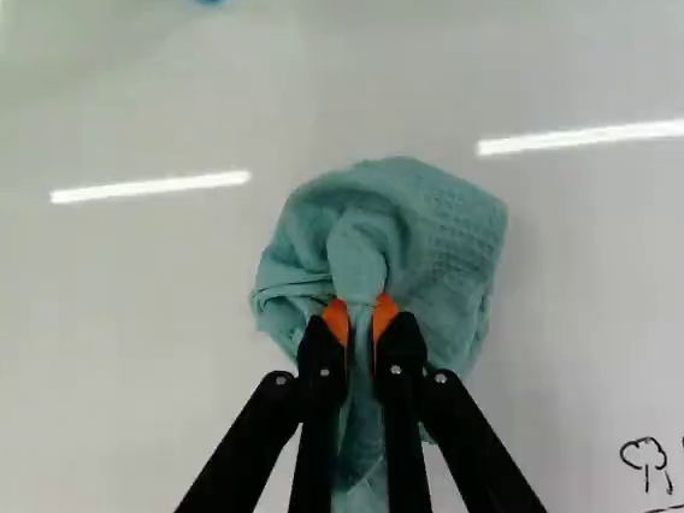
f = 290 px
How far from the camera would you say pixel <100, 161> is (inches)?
10.2

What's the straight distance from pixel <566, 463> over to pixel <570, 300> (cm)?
11.0

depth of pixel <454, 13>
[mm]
217

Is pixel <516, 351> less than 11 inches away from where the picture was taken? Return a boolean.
True

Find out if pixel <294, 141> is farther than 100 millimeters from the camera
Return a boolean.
True

